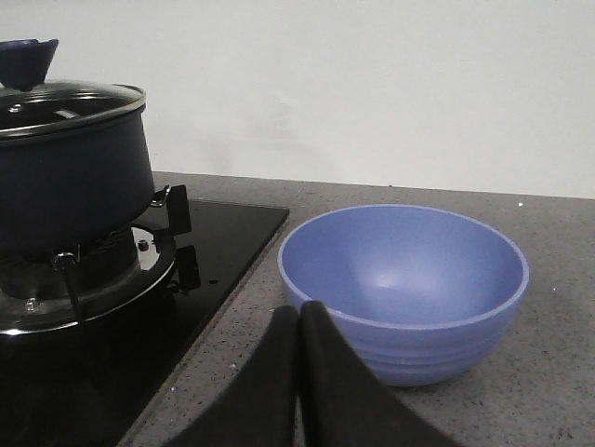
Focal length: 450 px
Q: Give the depth of the surface at [249, 366] relative to the camera. Tell me briefly.
A: 83 mm, roughly.
Q: How much distance separates the camera from the surface at [278, 65]? Tell me briefly.
A: It's about 565 mm away.
Q: How far does the camera sit from the surface at [394, 365]? Tell me briefly.
A: Depth: 231 mm.
Q: Distance between the surface at [255, 138] and the surface at [218, 37] please
Tell me briefly.
A: Just about 132 mm.
